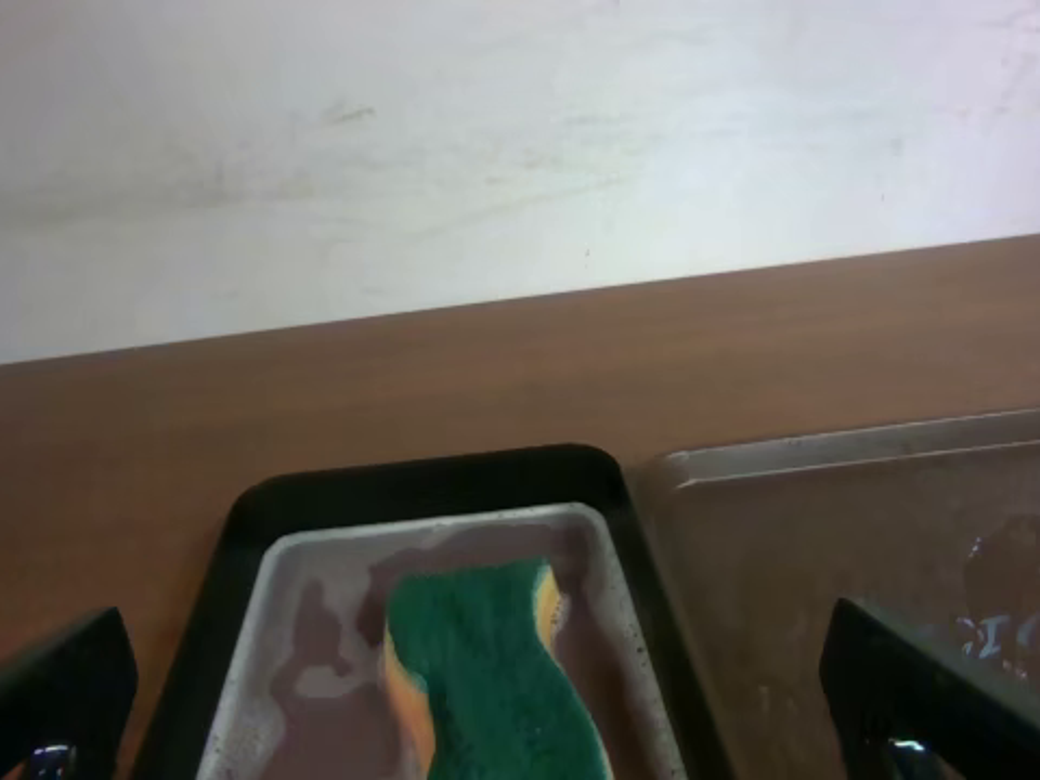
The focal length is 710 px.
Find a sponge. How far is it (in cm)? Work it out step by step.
Pixel: (484, 696)
Edge pixels: (394, 710), (555, 664)
Size in pixels = sqrt((555 - 394)^2 + (710 - 664)^2) = 167 px
Actual size ≈ 6.2 cm
Depth = focal length * actual size / size in pixels = 710 * 6.2 / 167 = 26.4 cm
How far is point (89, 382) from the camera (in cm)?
55.9
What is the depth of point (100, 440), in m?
0.480
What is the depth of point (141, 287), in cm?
59.0
